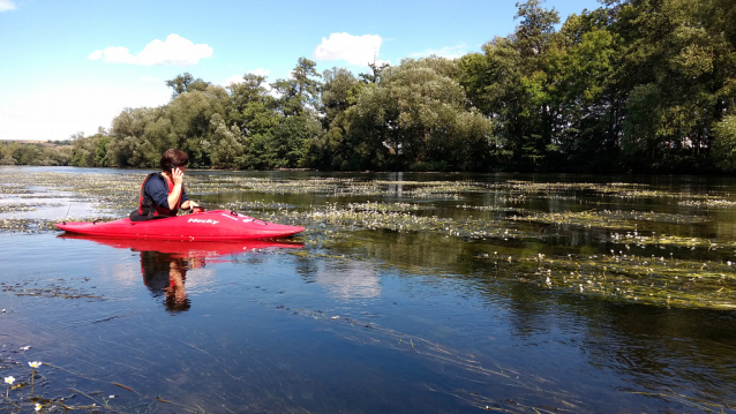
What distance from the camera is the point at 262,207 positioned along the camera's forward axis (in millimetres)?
19062

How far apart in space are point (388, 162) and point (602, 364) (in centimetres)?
6554

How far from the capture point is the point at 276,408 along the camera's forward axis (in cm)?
412

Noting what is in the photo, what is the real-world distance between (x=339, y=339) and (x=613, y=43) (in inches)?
2360

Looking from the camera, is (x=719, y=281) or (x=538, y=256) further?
(x=538, y=256)

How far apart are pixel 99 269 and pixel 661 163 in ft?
179

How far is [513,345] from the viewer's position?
17.6ft

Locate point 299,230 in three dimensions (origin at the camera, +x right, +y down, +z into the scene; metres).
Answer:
(-1.63, 0.55, 11.77)

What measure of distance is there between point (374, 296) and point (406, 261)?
8.13 ft

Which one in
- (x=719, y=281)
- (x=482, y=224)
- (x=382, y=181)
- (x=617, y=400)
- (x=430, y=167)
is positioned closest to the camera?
(x=617, y=400)

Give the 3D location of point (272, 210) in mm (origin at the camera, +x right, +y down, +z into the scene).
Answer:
(-3431, 125, 17828)

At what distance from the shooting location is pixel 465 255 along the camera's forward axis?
997 cm

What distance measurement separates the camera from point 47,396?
4.26 metres

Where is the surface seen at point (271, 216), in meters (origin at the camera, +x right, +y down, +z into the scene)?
(-3.11, 0.30, 15.99)

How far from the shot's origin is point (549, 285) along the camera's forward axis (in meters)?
7.56

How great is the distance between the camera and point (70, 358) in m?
5.04

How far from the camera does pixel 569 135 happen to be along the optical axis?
191 feet

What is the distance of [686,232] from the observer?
12375 mm

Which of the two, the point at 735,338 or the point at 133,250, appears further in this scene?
the point at 133,250

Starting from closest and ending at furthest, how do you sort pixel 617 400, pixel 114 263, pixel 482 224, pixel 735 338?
1. pixel 617 400
2. pixel 735 338
3. pixel 114 263
4. pixel 482 224

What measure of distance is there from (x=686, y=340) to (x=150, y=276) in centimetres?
776

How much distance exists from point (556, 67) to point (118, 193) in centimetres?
5228

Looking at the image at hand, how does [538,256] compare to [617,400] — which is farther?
[538,256]
